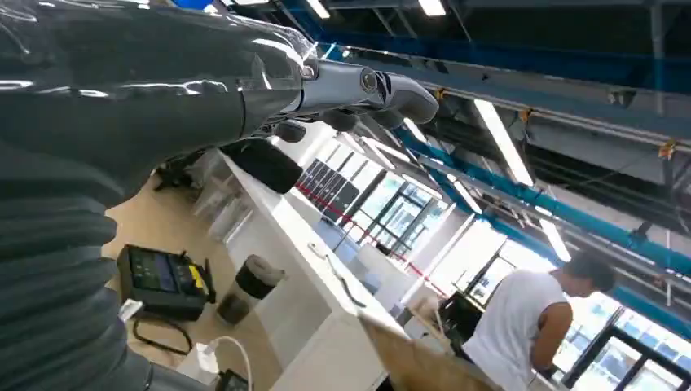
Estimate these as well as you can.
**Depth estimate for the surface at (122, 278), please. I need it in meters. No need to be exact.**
The surface at (122, 278) lies at roughly 0.62 m from the camera.

